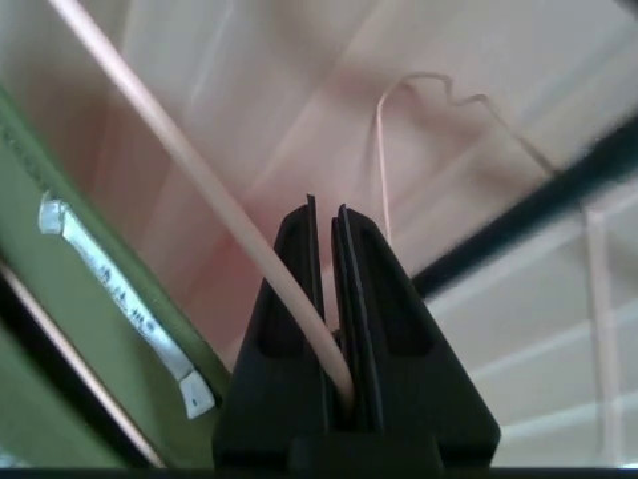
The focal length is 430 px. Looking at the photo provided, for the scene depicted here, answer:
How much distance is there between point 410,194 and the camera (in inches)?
19.13

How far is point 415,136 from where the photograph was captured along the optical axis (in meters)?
0.42

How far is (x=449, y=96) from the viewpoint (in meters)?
0.38

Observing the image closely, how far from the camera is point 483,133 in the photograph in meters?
0.41

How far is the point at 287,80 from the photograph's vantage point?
1.277 feet

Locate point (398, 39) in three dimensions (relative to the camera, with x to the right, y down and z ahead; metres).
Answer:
(0.062, -0.159, 0.345)

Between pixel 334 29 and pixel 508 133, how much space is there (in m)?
0.19

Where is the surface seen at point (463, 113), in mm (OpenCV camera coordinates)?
(130, -114, 397)

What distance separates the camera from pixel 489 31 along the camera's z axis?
335mm

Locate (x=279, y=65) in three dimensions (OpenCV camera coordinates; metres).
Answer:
(-0.035, -0.153, 0.378)

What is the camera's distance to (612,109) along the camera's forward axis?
0.39m

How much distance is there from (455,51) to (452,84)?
0.101 feet

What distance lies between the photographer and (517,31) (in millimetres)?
333

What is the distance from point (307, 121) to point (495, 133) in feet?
0.58

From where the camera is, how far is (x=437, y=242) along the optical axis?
552 mm

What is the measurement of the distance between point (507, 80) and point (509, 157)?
0.09 metres
